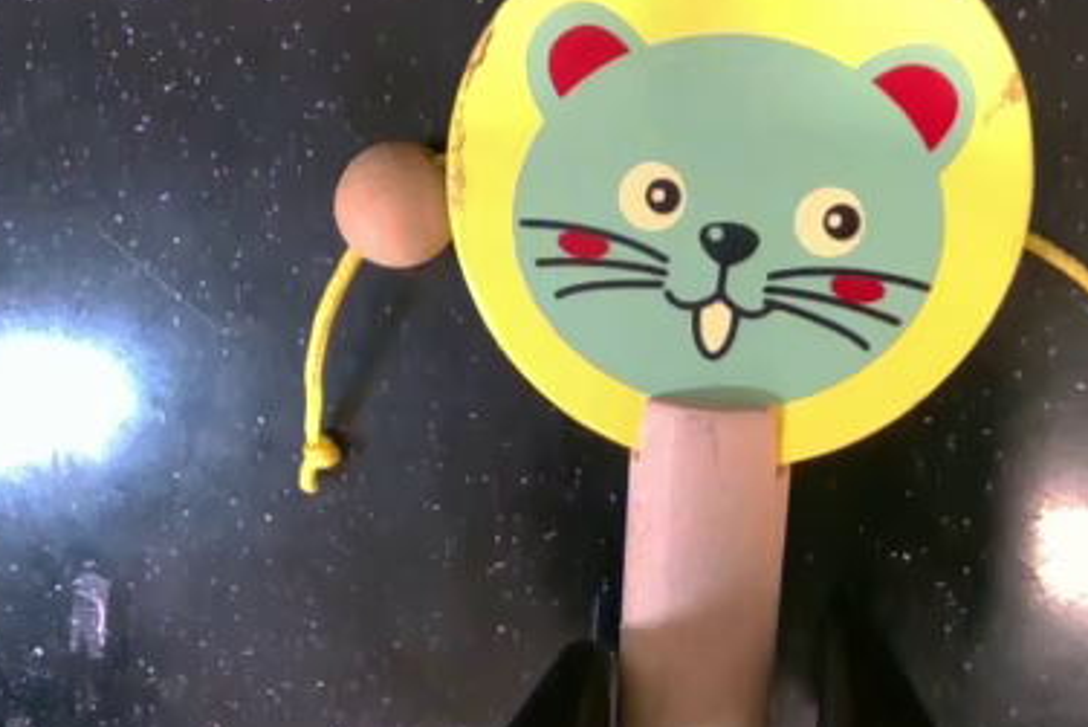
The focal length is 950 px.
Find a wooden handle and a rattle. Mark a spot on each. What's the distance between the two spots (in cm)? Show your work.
Wooden handle: at (704, 511), depth ≈ 7.6 cm
Rattle: at (724, 189), depth ≈ 7.1 cm
Offset in the image plane ≈ 2.5 cm
Depth offset = 7.6 − 7.1 = 0.5 cm
Distance = √(offset in the image plane² + depth offset²) = √(2.5² + 0.5²) = 2.5 cm
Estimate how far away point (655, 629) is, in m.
0.08
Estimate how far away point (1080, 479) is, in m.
0.09
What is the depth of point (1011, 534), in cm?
9.2
